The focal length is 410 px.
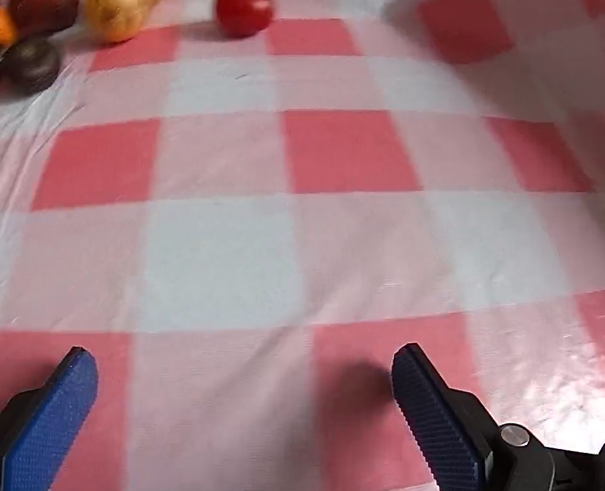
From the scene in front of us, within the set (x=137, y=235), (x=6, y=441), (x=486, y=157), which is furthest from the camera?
(x=486, y=157)

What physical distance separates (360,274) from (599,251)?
12.4cm

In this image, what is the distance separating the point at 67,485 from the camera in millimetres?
94

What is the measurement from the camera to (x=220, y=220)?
15.3cm

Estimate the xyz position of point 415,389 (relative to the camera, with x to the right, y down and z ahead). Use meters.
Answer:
(0.030, 0.037, 0.101)

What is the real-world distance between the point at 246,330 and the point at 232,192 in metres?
0.059

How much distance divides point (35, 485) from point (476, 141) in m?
0.221

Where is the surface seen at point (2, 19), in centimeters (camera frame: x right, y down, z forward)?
(-21.5, -17.0, 20.9)

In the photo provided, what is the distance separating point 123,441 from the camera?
0.343 ft

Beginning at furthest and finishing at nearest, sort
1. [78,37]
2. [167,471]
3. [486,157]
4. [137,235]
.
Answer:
[78,37] > [486,157] > [137,235] > [167,471]

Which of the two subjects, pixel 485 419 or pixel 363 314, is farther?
pixel 363 314

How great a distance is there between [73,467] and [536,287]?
17.7 cm

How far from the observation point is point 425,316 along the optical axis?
13.6 cm

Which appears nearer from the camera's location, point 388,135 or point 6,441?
point 6,441

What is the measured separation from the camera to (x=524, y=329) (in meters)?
0.136

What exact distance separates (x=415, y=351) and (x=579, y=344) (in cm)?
8.4

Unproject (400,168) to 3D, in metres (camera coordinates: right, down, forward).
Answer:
(0.043, -0.033, 0.176)

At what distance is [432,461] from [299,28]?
0.837 ft

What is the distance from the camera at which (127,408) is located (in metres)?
0.110

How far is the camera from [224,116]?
189 millimetres

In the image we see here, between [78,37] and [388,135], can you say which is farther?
[78,37]

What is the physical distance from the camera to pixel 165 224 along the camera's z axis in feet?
0.493

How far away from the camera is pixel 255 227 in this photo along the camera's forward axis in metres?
0.152
